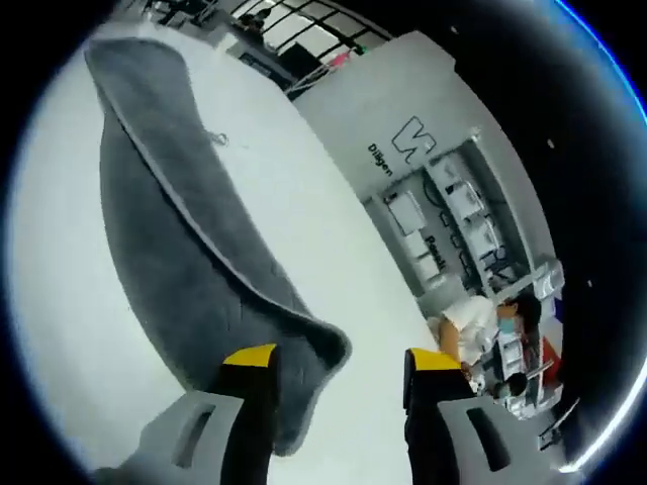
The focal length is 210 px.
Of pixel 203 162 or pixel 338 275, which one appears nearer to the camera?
pixel 203 162

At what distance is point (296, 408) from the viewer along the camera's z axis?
15.5cm

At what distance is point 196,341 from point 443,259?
263.8 cm

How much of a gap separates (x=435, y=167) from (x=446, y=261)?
1.15 metres

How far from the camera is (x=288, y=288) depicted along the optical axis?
0.25 m

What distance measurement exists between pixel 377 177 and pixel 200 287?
250.3 cm

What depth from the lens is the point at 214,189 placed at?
0.707 ft

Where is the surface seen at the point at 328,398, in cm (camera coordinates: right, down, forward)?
(-0.8, 17.2, 20.8)

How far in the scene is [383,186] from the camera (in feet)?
7.86

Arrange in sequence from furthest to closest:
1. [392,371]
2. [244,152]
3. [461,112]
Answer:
1. [461,112]
2. [392,371]
3. [244,152]

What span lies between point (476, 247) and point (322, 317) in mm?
1902

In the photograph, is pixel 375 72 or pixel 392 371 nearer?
pixel 392 371

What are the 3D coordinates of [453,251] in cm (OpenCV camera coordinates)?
(141.8, -0.6, 228.6)

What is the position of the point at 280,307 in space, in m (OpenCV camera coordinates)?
(-0.053, 0.055, 0.198)

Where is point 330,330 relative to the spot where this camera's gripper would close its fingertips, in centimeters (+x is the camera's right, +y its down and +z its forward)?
(-1.6, 2.5, 8.0)

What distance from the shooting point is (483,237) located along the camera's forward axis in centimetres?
160.0

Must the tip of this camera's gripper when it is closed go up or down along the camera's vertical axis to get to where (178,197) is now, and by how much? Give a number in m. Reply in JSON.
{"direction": "up", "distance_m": 0.109}

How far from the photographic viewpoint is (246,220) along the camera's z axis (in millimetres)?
241

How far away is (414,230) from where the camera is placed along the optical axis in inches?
78.43

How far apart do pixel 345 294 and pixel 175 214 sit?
0.970 ft

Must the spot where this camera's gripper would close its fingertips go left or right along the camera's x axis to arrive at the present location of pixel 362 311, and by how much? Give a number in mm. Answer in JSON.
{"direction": "right", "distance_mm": 41}

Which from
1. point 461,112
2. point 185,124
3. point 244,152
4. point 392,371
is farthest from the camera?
point 461,112

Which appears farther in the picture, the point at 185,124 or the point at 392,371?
the point at 392,371

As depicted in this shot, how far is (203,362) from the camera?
0.394 feet

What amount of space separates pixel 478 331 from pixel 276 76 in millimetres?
3101

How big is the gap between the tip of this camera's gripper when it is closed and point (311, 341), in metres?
0.10

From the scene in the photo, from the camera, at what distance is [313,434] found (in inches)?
6.31
